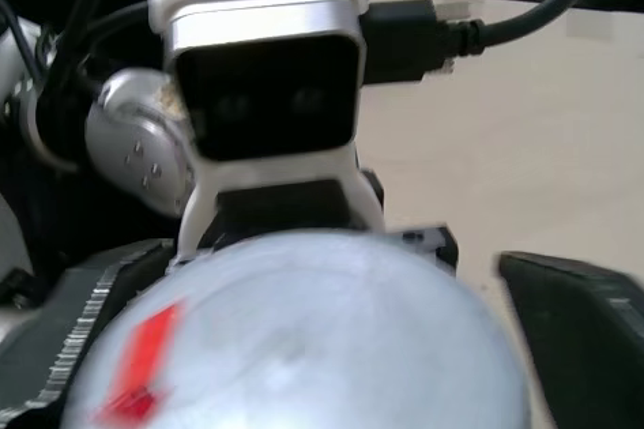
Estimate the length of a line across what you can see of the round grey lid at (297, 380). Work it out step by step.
Physical span ≈ 5.8 cm
Edge pixels: (70, 391), (523, 371)
Apparent span = √((523 − 70)² + (391 − 371)²) = 453 px
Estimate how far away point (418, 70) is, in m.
0.14
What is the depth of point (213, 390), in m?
0.06
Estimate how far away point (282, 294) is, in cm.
7.2
